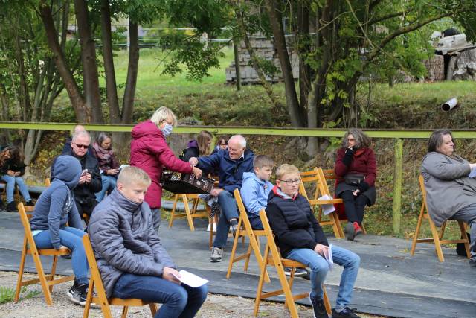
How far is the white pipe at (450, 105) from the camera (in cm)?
1475.8
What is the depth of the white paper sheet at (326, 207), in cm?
1025.0
